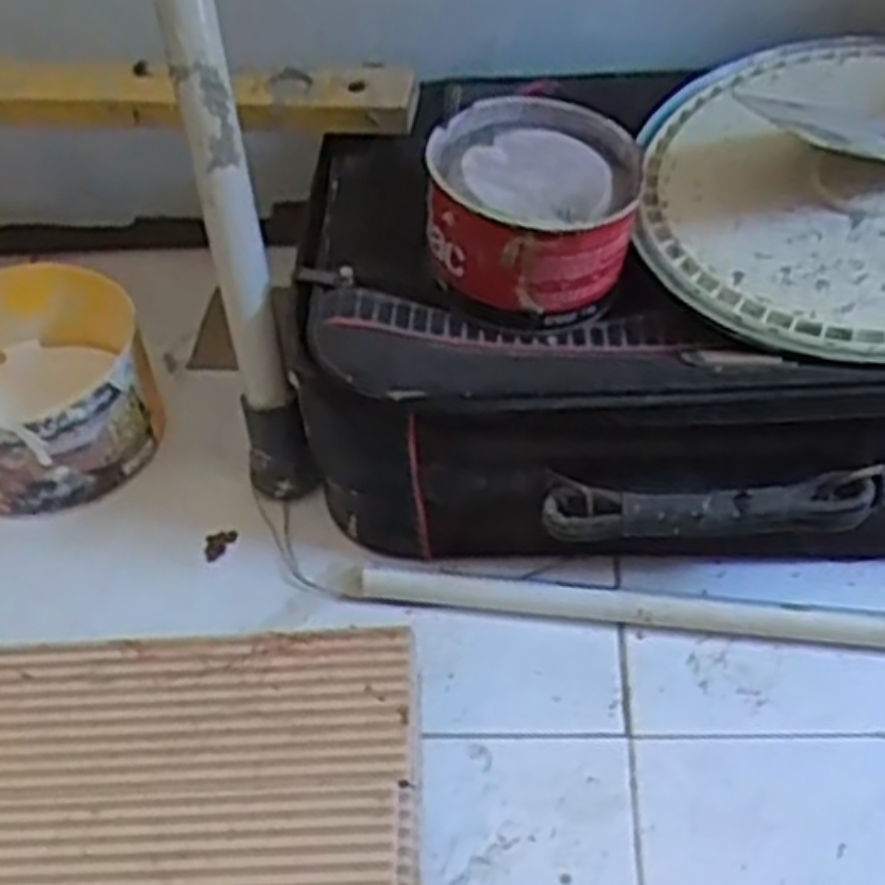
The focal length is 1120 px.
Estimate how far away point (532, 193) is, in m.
0.652
